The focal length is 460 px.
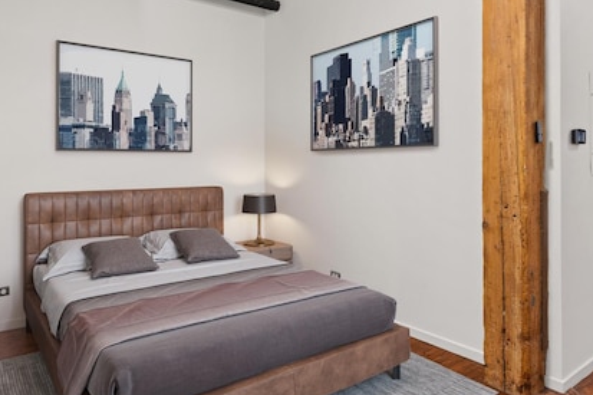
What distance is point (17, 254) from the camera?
376cm

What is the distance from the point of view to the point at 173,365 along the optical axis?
2.04 metres

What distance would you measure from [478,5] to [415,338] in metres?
2.43

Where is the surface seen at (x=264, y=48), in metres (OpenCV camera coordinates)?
(-0.36, -1.69, 5.05)

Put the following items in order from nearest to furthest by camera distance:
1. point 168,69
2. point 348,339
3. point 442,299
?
point 348,339, point 442,299, point 168,69

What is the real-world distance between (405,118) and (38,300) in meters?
3.01

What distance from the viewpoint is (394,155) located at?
11.9 ft

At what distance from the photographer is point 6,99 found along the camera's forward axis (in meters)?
3.60

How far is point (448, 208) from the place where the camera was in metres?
3.25

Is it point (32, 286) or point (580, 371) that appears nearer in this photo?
point (580, 371)

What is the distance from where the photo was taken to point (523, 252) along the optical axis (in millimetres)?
2659

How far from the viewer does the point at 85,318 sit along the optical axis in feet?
7.88

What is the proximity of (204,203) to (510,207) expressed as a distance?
290 cm

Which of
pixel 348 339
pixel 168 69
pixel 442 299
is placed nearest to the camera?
pixel 348 339

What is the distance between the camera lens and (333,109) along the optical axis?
4.15 m

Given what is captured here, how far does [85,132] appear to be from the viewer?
3.95 m

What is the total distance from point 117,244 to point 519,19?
3.07 meters

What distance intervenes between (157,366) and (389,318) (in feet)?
4.69

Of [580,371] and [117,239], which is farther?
[117,239]

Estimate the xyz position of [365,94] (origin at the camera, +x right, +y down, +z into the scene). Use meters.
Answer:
(0.58, -0.88, 3.82)

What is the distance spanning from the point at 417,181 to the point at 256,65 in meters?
2.46

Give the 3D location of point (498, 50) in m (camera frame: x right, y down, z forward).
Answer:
(1.20, -0.87, 2.66)

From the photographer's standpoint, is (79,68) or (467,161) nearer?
(467,161)
